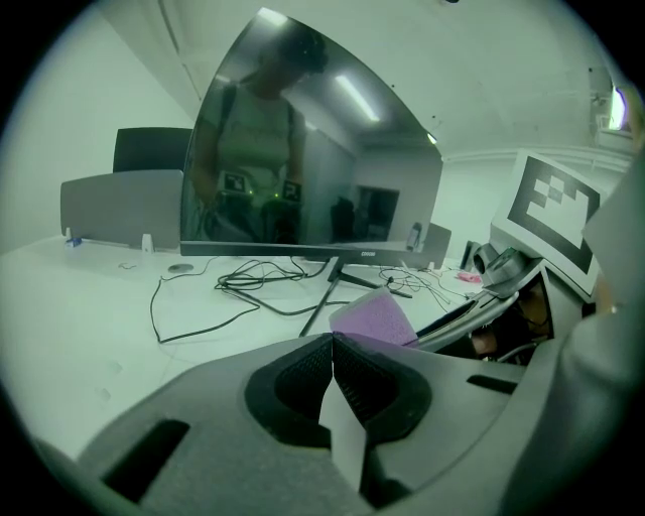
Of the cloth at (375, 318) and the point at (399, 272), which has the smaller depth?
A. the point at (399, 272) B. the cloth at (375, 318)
B
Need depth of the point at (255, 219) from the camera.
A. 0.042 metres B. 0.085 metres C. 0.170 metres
C
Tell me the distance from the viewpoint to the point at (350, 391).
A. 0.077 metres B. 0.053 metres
A
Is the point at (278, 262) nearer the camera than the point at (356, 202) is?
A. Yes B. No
B
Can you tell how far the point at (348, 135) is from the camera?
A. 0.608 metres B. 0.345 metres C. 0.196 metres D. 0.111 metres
C
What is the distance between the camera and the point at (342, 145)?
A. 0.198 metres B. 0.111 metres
A
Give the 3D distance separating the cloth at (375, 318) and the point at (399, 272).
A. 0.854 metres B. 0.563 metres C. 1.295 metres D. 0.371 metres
B
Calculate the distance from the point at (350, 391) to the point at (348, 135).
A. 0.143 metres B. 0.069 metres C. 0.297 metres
C
